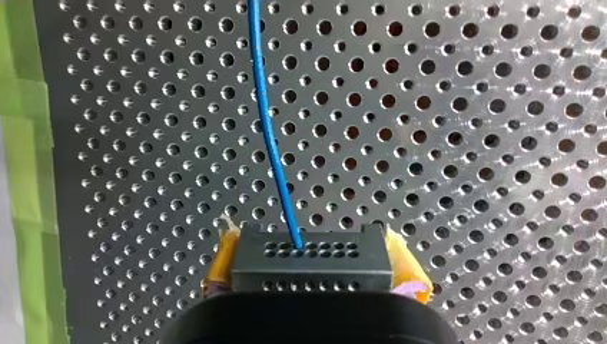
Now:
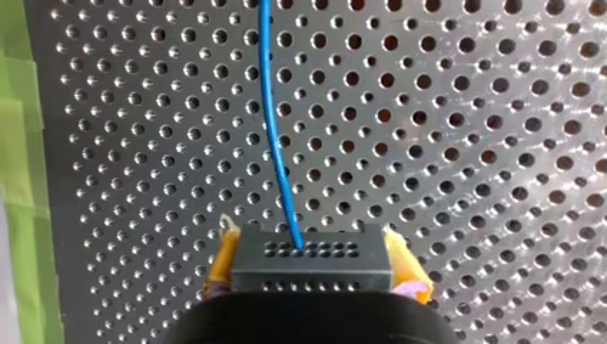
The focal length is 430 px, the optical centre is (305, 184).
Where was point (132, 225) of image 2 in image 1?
[139, 240]
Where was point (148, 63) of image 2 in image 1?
[156, 85]
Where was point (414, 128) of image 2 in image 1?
[414, 146]
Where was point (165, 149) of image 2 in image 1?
[172, 167]
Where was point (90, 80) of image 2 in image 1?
[100, 101]
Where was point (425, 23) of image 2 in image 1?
[425, 48]
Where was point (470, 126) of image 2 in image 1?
[468, 145]
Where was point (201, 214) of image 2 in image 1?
[207, 229]
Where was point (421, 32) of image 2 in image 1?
[421, 56]
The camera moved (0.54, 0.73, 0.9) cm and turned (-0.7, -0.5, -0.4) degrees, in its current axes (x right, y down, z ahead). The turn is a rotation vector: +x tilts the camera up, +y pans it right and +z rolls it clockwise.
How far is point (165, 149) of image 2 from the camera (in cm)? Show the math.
In image 1: (172, 167)
Lens distortion: small
Corrected for the turn = (172, 167) rotated by (0.7, 0.5, 0.4) degrees = (176, 161)
Shift in y = 161 − 149 = 12 px
Pixels from centre = 161 − 184 = -23 px
Depth = (focal length × move down − pixels from centre × move ahead) ÷ shift = (430 × 0.73 − (-23) × 0.9) ÷ 12 = (313.9 − (-20.7)) ÷ 12 = 334.6 ÷ 12 = 27.9 cm
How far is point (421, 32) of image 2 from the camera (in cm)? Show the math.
In image 1: (421, 56)
Lens distortion: small
Corrected for the turn = (421, 56) rotated by (0.7, 0.5, 0.4) degrees = (426, 51)
Shift in y = 51 − 32 = 19 px
Pixels from centre = 51 − 184 = -133 px
Depth = (focal length × move down − pixels from centre × move ahead) ÷ shift = (430 × 0.73 − (-133) × 0.9) ÷ 19 = (313.9 − (-119.7)) ÷ 19 = 433.6 ÷ 19 = 22.8 cm
